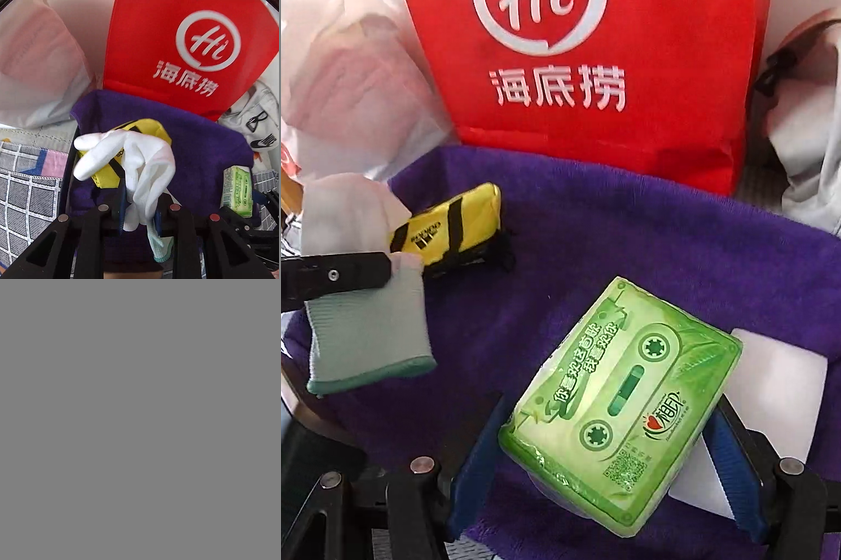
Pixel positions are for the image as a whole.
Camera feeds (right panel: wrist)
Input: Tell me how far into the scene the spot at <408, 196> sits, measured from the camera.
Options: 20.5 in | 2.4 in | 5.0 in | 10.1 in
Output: 10.1 in
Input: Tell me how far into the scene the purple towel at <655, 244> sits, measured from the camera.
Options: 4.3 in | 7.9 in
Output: 7.9 in
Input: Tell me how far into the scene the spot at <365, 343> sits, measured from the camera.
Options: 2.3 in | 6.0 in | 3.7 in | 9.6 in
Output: 6.0 in
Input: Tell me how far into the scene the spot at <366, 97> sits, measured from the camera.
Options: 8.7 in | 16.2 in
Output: 8.7 in
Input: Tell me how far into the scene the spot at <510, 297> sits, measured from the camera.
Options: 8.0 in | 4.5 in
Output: 8.0 in
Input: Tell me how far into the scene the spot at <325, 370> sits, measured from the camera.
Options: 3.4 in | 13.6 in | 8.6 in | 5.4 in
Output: 5.4 in
